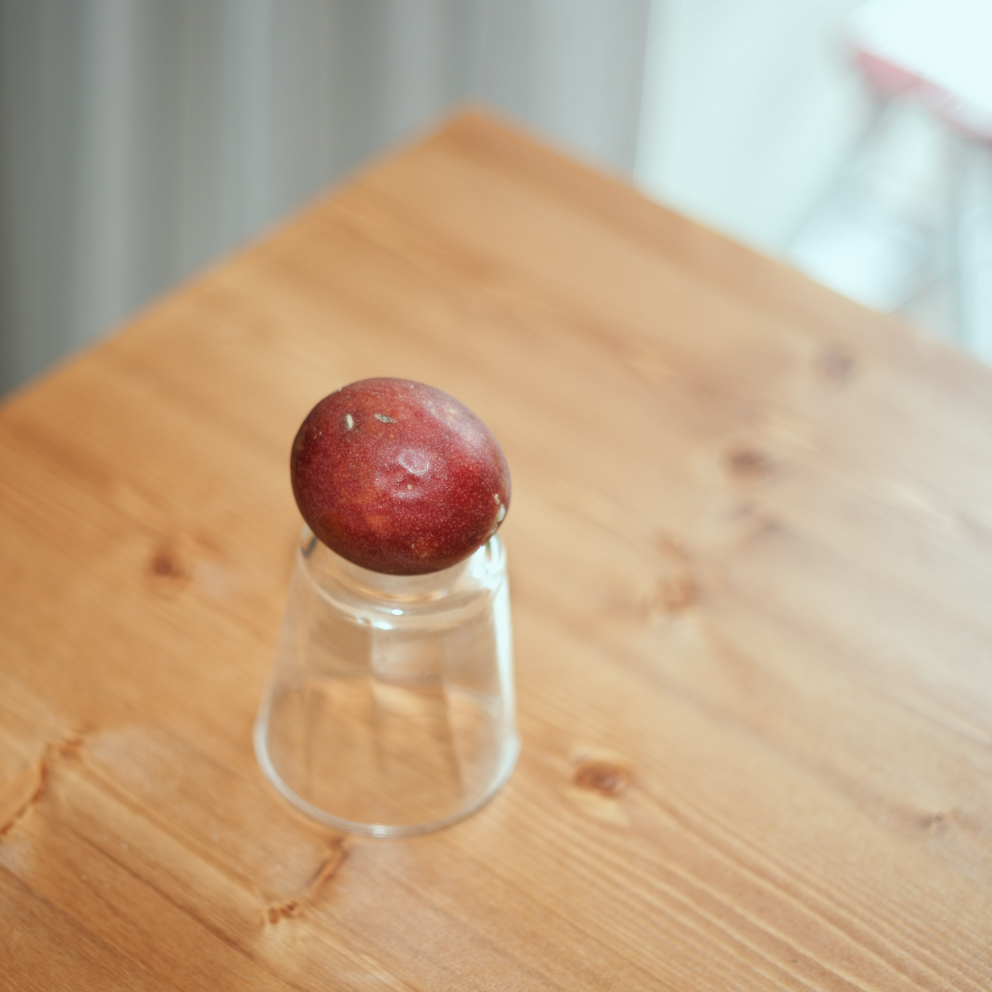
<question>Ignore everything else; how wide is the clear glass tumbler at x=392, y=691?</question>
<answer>7.0 cm.</answer>
